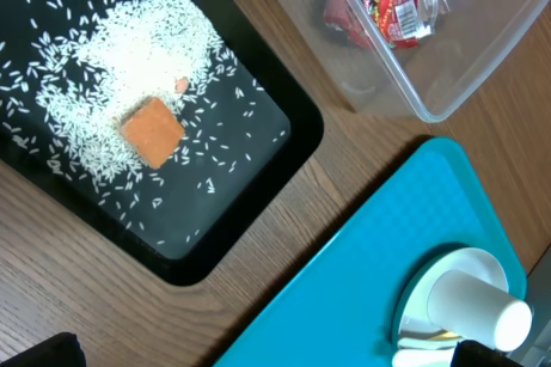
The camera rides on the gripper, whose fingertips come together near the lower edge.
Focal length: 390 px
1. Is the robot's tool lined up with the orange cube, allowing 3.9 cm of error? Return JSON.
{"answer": false}
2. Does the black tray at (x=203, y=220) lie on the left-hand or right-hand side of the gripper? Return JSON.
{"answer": "left"}
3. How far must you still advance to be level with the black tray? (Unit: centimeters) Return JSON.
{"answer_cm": 23.0}
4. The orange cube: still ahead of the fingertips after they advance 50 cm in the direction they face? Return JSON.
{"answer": false}
